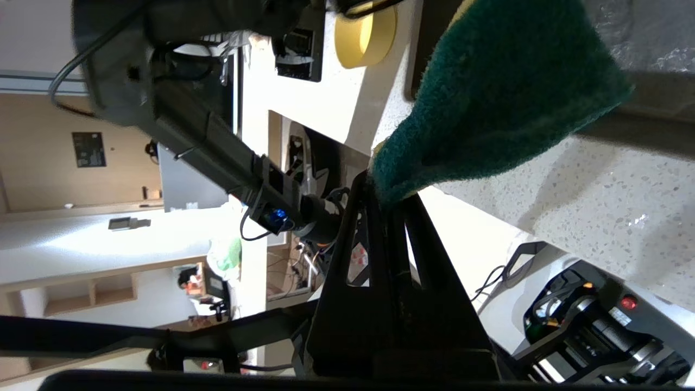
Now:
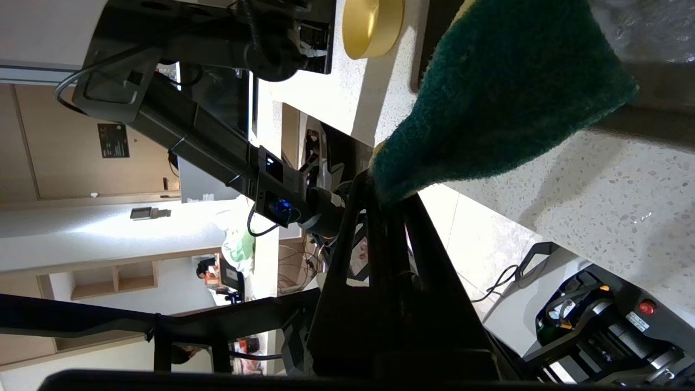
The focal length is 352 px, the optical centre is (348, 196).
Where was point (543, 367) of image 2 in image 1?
[533, 364]
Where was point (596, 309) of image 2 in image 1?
[580, 306]
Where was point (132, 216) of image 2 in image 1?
[110, 227]
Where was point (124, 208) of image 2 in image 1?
[101, 219]
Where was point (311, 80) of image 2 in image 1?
[299, 87]
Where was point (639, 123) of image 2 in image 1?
[630, 131]
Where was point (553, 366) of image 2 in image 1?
[542, 363]
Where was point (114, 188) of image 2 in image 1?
[90, 199]
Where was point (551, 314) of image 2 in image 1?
[538, 312]
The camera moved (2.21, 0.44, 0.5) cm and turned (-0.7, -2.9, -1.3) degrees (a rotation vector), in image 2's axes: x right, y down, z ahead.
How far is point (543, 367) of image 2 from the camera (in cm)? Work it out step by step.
Match in image 1: (533, 364)
Lens distortion: small
Corrected for the turn = (533, 364) rotated by (0.7, 2.9, 1.3) degrees = (551, 368)
Disparity in x = 551 - 543 = 8 px, too small to triangulate
Depth ≈ 83.3 cm
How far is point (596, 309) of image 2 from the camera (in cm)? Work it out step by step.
Match in image 1: (580, 306)
Lens distortion: small
Corrected for the turn = (580, 306) rotated by (0.7, 2.9, 1.3) degrees = (603, 311)
Disparity in x = 603 - 596 = 7 px, too small to triangulate
Depth ≈ 88.9 cm
